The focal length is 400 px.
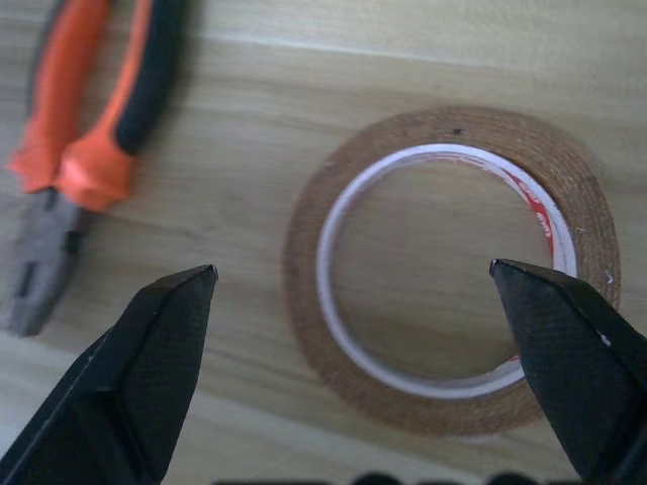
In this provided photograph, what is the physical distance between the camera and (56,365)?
15.6 centimetres

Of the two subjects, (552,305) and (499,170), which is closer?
(552,305)

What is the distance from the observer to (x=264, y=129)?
151 millimetres

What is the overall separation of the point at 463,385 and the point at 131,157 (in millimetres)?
141

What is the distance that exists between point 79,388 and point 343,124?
118mm

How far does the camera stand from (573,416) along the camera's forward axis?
0.231 feet

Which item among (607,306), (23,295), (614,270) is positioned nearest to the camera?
(607,306)

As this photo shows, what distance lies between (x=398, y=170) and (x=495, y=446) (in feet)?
0.312

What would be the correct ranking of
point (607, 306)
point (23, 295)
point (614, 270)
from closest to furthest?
point (607, 306) < point (614, 270) < point (23, 295)

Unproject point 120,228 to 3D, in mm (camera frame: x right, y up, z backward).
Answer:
(-78, 5, -157)

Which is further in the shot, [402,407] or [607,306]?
[402,407]

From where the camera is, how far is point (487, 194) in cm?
13.5

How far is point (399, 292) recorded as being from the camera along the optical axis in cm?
13.6

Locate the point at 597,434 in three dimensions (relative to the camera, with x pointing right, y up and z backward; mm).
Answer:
(46, -31, -64)

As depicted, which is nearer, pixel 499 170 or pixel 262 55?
pixel 499 170

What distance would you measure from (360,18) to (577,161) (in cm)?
9.2

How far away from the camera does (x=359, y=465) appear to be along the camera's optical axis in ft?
0.438

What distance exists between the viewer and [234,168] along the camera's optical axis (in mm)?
152

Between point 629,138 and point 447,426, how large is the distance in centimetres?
11.2

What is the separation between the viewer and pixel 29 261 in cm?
14.3

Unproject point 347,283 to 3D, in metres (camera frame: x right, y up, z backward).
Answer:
(0.010, -0.014, -0.138)

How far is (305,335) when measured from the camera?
140 millimetres

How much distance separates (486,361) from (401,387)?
1.12 inches
